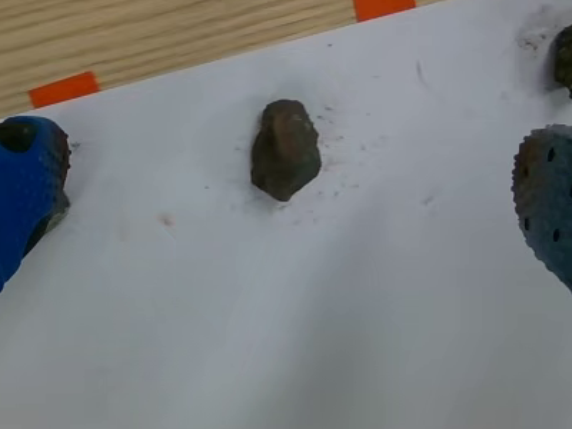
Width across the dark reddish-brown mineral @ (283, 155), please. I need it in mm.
20 mm
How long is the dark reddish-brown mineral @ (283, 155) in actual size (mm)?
30 mm
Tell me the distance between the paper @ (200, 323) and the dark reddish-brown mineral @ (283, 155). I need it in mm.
67 mm
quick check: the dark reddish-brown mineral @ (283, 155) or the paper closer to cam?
the dark reddish-brown mineral
